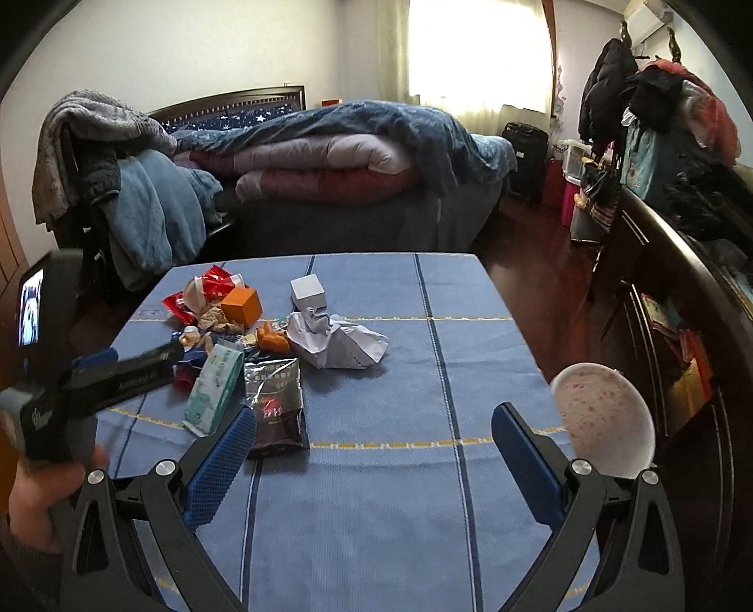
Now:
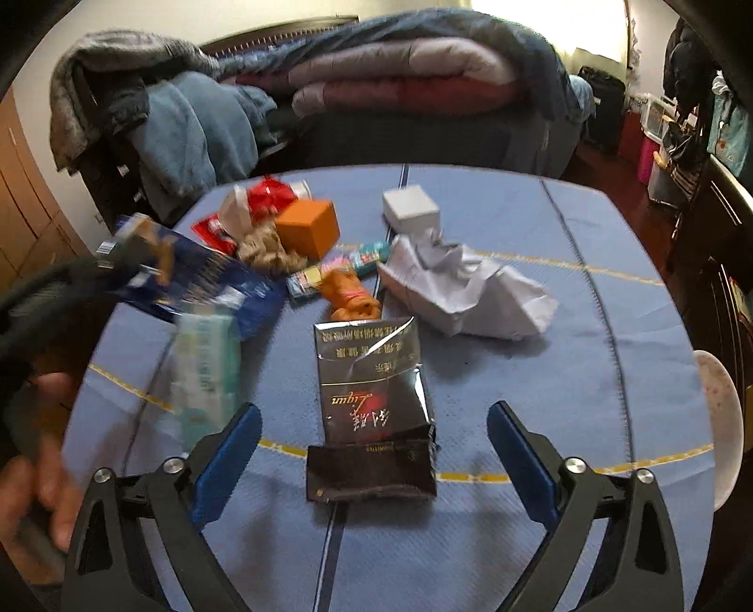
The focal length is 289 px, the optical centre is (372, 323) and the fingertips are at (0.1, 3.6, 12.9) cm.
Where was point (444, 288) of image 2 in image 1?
[319, 341]
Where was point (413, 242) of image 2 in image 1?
[303, 315]
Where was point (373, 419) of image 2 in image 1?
[274, 412]
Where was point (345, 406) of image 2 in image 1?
[258, 406]
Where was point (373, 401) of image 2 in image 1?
[273, 403]
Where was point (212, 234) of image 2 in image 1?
[178, 308]
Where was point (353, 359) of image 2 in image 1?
[262, 381]
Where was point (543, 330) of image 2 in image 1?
[377, 361]
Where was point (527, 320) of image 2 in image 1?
[367, 356]
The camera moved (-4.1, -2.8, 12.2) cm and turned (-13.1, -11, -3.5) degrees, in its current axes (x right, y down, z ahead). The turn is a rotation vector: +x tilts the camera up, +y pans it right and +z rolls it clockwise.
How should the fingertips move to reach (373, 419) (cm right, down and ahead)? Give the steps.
Match in image 1: (274, 412)
Lens distortion: too large to triangulate
Estimated depth ≈ 11.9 cm
Right of the camera ≈ 0.0 cm
Down from the camera ≈ 4.1 cm
From the fingertips = (right, down, depth) - fingertips = (0.0, 4.1, 11.9) - (0.1, 3.6, 12.9) = (-0.1, 0.5, -1.0) cm
If I closed now, would that point be between the fingertips? yes
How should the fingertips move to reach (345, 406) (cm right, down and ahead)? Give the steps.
Match in image 1: (258, 406)
Lens distortion: too large to triangulate
Estimated depth ≈ 12.3 cm
Right of the camera ≈ -1.2 cm
Down from the camera ≈ 3.7 cm
From the fingertips = (right, down, depth) - fingertips = (-1.2, 3.7, 12.3) - (0.1, 3.6, 12.9) = (-1.3, 0.1, -0.6) cm
If I closed now, would that point be between the fingertips? yes
